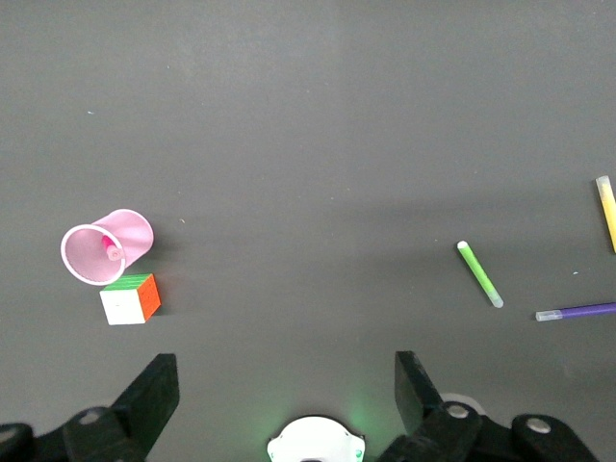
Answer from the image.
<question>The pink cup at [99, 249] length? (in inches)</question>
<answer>5.0 inches</answer>
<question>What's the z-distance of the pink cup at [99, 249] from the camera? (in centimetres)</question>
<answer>54.1 centimetres</answer>
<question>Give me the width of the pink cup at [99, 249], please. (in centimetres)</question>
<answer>8.1 centimetres</answer>
